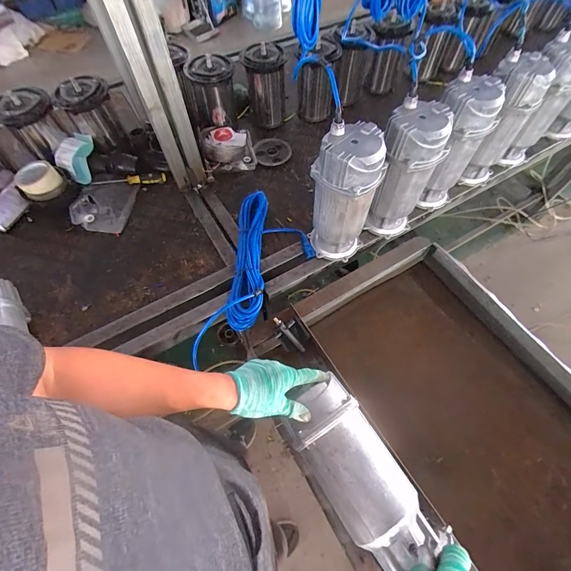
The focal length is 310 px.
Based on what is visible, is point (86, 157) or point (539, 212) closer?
point (86, 157)

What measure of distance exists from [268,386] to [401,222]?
58.4 cm

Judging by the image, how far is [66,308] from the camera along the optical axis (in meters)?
0.737

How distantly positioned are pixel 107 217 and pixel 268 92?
0.632 m

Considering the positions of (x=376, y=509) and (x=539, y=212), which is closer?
(x=376, y=509)

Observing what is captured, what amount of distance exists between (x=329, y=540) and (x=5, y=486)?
133.0 centimetres

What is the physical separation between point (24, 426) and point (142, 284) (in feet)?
1.972

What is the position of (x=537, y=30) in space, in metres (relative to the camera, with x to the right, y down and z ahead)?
(1.167, -1.177, 1.418)

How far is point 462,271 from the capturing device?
79.0 cm

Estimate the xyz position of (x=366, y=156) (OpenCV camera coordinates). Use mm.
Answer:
(145, -230, 546)

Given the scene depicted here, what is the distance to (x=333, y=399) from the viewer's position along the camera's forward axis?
1.669 feet

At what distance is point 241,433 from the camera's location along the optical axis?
128.1 centimetres

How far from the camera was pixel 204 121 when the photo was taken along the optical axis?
104.6 cm

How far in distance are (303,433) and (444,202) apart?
744 mm

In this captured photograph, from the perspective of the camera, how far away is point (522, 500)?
2.336ft

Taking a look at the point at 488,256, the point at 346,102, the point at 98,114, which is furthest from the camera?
the point at 488,256

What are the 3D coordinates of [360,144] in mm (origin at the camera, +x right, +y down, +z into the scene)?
(136, -254, 555)

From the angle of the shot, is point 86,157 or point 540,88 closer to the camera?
point 540,88

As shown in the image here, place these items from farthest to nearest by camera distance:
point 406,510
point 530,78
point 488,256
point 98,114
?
point 488,256 > point 98,114 > point 530,78 > point 406,510

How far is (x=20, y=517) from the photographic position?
0.528ft

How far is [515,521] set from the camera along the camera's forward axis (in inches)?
27.53

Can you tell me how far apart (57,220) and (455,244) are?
1762 millimetres

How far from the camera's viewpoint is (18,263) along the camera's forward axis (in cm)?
81.0
